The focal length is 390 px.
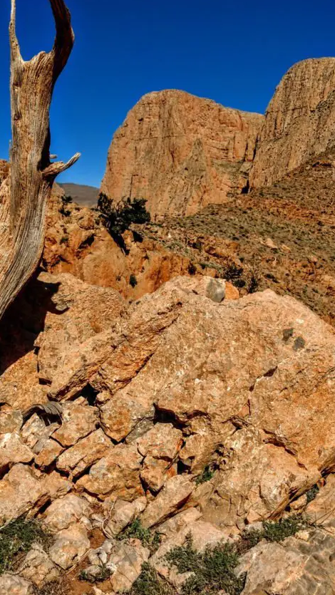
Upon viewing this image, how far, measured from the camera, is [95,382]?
678cm

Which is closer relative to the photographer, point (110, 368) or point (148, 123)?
point (110, 368)

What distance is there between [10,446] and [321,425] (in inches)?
197

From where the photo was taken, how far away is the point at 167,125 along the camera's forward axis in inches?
2484

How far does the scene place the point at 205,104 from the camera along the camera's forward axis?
6424 cm

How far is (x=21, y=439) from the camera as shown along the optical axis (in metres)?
6.48

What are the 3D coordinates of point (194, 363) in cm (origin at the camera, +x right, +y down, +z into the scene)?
(45, 110, 648)

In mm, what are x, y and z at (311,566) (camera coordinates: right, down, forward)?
(1689, 3159, 4491)

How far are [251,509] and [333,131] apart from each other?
63405 millimetres

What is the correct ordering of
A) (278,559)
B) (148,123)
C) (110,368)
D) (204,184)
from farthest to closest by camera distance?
(148,123) → (204,184) → (110,368) → (278,559)

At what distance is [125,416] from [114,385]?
0.62 metres

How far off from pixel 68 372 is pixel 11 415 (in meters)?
1.36

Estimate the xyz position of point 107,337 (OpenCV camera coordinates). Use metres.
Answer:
(-1.06, 0.72, 6.89)

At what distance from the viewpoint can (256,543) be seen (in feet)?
16.8

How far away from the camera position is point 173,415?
245 inches

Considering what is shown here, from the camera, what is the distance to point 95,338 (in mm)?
6983

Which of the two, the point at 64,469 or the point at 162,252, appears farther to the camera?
the point at 162,252

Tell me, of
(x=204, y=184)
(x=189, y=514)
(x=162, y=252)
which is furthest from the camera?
(x=204, y=184)

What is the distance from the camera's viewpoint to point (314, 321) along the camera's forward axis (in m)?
6.74

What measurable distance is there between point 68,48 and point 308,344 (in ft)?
20.9

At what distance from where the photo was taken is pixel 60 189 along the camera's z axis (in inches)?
760

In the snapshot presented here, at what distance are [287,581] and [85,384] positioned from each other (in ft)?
13.5

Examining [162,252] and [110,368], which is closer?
[110,368]
